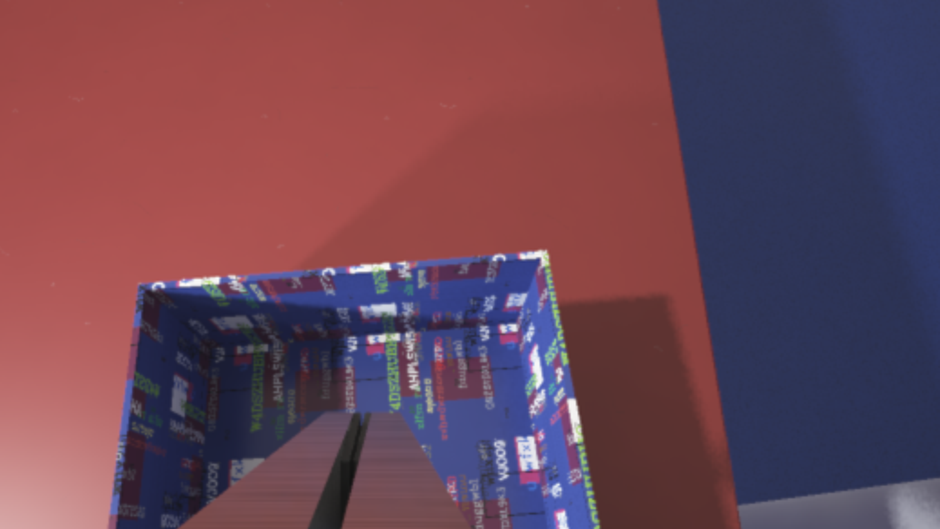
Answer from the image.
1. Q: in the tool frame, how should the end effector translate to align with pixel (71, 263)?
7.8 in to the left, 1.4 in up
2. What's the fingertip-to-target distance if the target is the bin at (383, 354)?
7.3 in
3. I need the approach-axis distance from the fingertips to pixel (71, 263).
8.9 in
